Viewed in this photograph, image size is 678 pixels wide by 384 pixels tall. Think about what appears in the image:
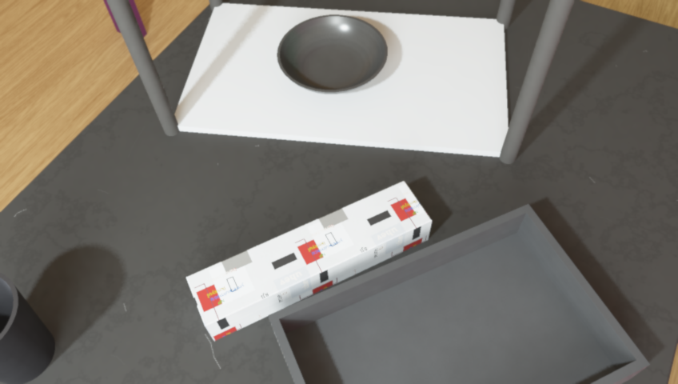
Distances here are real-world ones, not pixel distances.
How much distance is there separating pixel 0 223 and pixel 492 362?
434 millimetres

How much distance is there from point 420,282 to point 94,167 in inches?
12.59

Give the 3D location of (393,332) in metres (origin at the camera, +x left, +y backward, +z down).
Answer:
(-0.042, -0.443, 0.108)

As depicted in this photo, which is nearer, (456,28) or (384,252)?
(384,252)

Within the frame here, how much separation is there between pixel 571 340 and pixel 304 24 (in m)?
0.392

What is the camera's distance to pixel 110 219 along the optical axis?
511 millimetres

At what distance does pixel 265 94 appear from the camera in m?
0.579

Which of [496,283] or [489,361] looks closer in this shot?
[489,361]

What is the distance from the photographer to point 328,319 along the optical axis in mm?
450

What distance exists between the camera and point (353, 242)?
0.453 m

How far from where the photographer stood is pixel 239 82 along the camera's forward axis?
58.9cm

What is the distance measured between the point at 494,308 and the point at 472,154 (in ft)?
0.502

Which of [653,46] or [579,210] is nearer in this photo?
[579,210]

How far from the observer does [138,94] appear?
0.594 meters

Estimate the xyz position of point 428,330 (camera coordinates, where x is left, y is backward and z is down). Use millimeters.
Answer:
(-68, -443, 106)

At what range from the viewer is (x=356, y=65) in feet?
1.944

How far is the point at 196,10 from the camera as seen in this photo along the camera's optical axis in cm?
187.2

